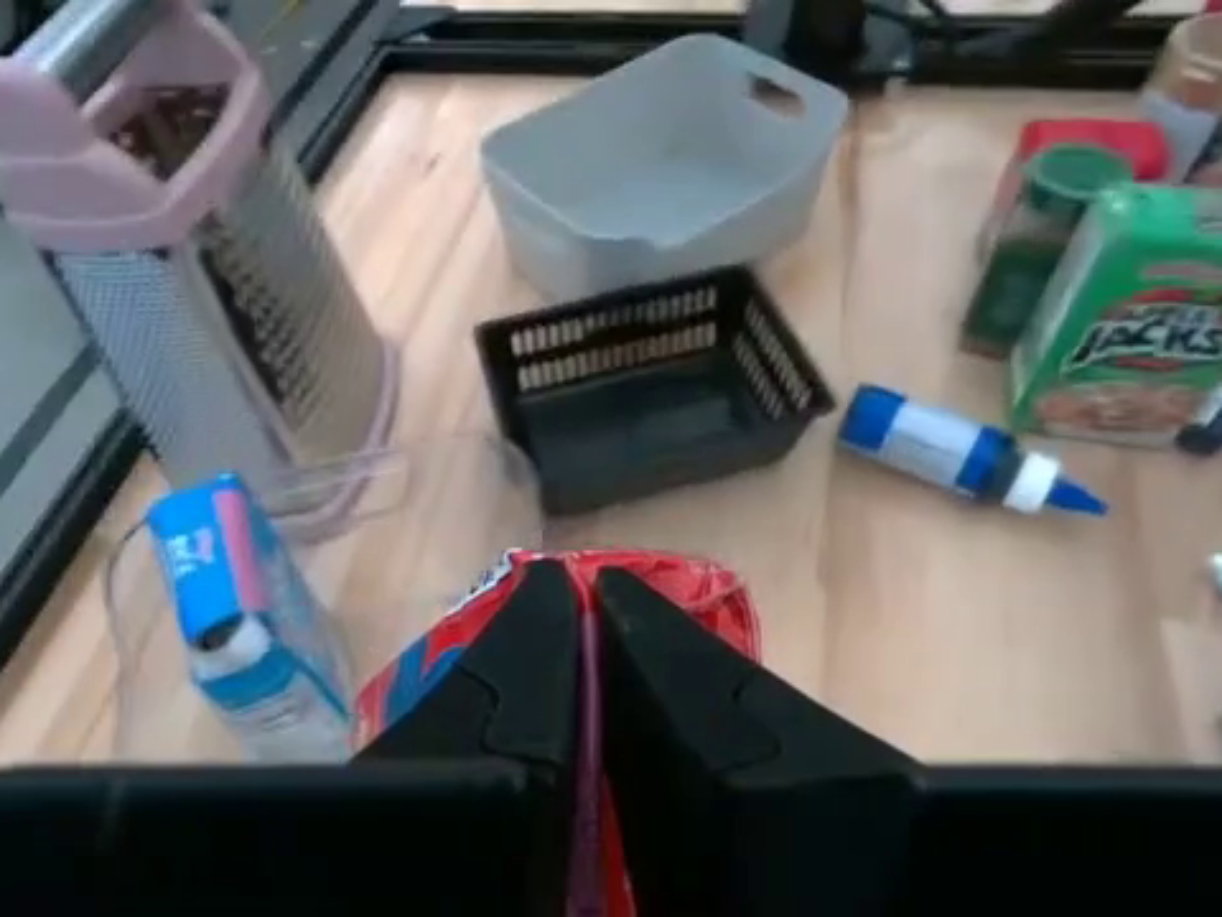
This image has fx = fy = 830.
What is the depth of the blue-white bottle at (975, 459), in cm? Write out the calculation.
Physical span ≈ 3.5 cm
Endpoints: (963, 495), (988, 426)
Span in pixels = √((988 - 963)² + (495 - 426)²) = 73 px
Depth = focal length × physical span / span in pixels = 830 × 3.5 / 73 = 39.8 cm
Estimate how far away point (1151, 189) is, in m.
0.34
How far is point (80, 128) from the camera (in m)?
0.28
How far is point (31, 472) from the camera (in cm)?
166.2
